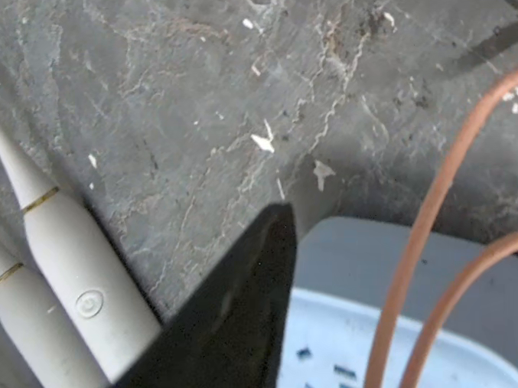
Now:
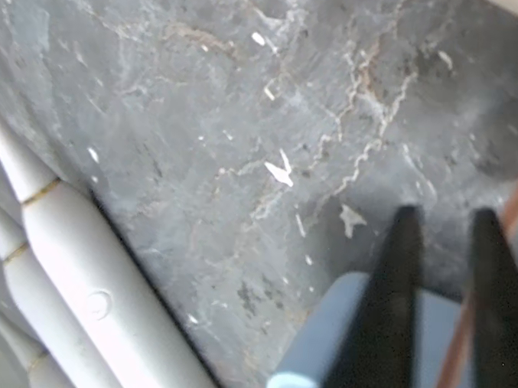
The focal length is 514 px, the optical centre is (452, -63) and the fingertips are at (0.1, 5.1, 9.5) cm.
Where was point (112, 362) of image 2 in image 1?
[101, 358]
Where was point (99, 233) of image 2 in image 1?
[94, 238]
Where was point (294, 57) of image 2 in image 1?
[277, 35]
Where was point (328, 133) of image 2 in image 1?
[303, 97]
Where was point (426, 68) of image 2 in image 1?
[376, 28]
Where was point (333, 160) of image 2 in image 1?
[308, 120]
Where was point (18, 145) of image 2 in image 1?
[21, 157]
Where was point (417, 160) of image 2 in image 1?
[372, 107]
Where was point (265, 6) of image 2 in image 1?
out of view
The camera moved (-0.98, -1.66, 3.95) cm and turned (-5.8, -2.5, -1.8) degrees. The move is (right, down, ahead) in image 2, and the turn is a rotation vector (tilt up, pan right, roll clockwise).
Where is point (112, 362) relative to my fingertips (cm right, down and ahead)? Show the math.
In image 1: (101, 358)
Lens distortion: small
With the camera's turn undone = (101, 358) rotated by (5.8, 2.5, 1.8) degrees = (145, 258)
Parallax in y = 258 - 362 = -104 px
Pixels from centre = 258 - (-63) = 321 px
Depth = (focal length × move down - pixels from centre × move ahead) / parallax = (514 × (-1.66) - 321 × 3.95) / (-104) = (-853.24 - 1267.95) / (-104) = -2121.19 / (-104) = 20.4 cm
Right of the camera ≈ -13.5 cm
Down from the camera ≈ 15.8 cm
Offset = (right, down, depth) - fingertips = (-13.5, 15.8, 20.4) - (0.1, 5.1, 9.5) = (-13.6, 10.7, 10.9) cm
Between the fingers? no
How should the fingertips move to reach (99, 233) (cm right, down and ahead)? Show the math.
In image 1: (94, 238)
Lens distortion: small
With the camera's turn undone = (94, 238) rotated by (5.8, 2.5, 1.8) degrees = (135, 155)
Parallax in y = 155 - 233 = -78 px
Pixels from centre = 155 - (-63) = 218 px
Depth = (focal length × move down - pixels from centre × move ahead) / parallax = (514 × (-1.66) - 218 × 3.95) / (-78) = (-853.24 - 861.1) / (-78) = -1714.34 / (-78) = 22.0 cm
Right of the camera ≈ -15.1 cm
Down from the camera ≈ 11.9 cm
Offset = (right, down, depth) - fingertips = (-15.1, 11.9, 22.0) - (0.1, 5.1, 9.5) = (-15.2, 6.8, 12.5) cm
Between the fingers? no
